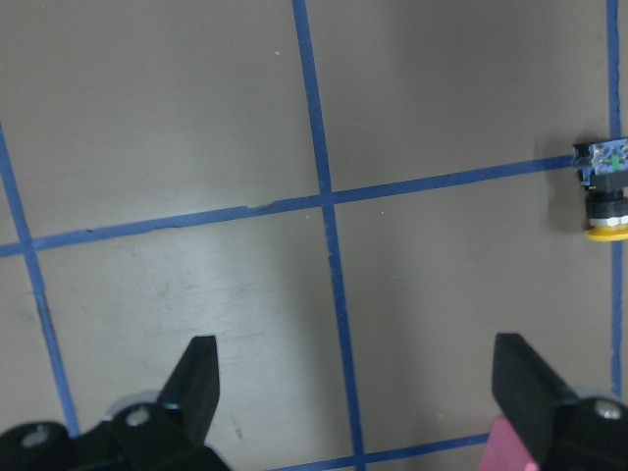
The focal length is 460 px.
the point at (x=72, y=182) camera depth	14.0 inches
Distance (the point at (x=253, y=156), the point at (x=66, y=447))	11.3 inches
sensor-to-point at (x=66, y=447) distance	3.7 inches
the point at (x=128, y=212) depth (from camera)	14.3 inches
